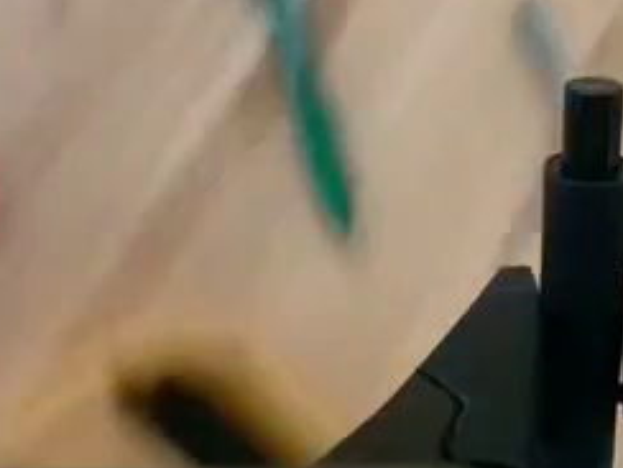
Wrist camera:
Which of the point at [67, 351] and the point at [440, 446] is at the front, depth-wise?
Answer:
point at [440, 446]
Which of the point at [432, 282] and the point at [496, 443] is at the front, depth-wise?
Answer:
point at [496, 443]
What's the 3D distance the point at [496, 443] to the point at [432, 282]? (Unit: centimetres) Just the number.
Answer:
22.1
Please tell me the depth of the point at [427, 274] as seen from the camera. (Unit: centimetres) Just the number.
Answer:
28.1
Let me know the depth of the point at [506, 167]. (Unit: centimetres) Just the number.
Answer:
28.6
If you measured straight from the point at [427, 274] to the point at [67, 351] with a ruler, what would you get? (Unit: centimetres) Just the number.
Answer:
10.9
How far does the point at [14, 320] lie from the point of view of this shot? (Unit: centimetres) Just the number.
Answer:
24.9
